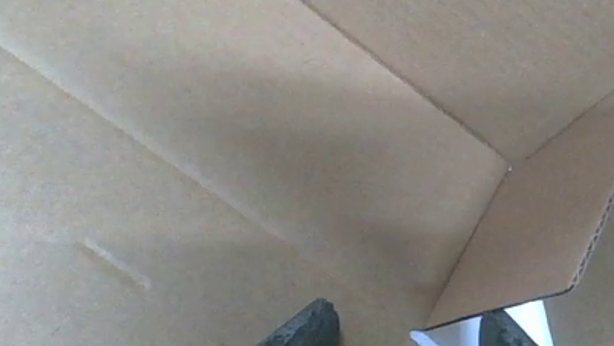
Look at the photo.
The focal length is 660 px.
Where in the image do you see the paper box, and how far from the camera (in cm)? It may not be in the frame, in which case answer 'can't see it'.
x=168, y=145, 22.5 cm
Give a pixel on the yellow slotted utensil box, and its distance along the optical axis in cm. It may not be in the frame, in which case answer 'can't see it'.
can't see it
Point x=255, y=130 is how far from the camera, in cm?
Point x=255, y=130 sits about 23.5 cm away.
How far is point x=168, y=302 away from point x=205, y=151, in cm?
The distance is about 5.2 cm.
